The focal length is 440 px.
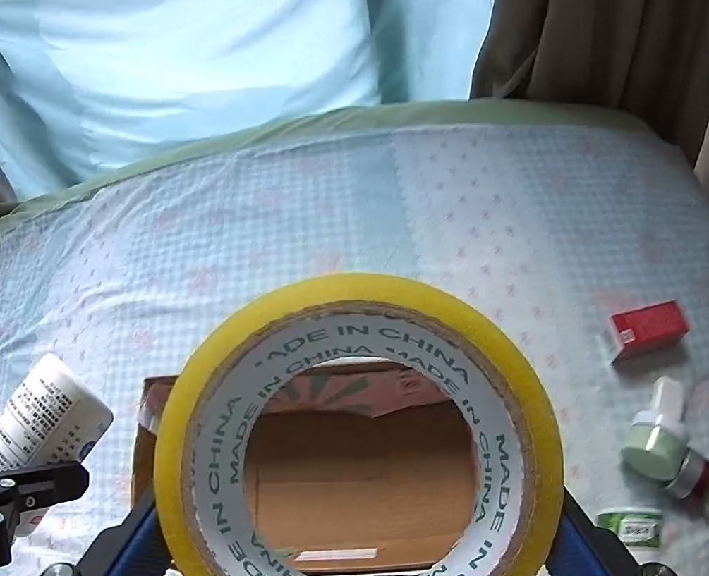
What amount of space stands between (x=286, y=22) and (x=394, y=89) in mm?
294

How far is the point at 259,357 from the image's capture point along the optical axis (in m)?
0.10

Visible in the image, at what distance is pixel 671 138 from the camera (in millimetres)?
678

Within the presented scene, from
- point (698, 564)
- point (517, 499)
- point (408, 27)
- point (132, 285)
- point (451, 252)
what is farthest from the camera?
point (408, 27)

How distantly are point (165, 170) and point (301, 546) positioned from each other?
0.65 metres

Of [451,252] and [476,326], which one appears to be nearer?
[476,326]

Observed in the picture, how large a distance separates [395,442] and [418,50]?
0.82 m

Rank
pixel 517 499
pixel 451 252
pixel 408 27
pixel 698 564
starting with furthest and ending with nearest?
pixel 408 27
pixel 451 252
pixel 698 564
pixel 517 499

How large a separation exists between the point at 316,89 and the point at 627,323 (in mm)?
827

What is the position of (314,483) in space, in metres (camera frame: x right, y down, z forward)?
(-0.039, 0.189, 0.391)

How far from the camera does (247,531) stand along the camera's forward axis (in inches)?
3.74

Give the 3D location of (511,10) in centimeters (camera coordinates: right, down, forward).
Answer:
(25.2, -47.8, 58.0)

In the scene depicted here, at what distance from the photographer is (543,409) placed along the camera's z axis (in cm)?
9.0

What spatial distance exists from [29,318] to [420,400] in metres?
0.65

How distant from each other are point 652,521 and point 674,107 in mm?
789

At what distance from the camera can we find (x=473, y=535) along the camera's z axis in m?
0.09

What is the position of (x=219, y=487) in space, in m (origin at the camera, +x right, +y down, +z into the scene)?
(-0.034, 0.048, 0.094)

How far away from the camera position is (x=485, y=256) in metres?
0.51

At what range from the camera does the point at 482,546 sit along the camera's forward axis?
8.7 centimetres

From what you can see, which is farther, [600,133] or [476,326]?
[600,133]

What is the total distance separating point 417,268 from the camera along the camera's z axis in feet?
1.70

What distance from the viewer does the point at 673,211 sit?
0.52 m

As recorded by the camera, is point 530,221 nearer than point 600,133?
Yes
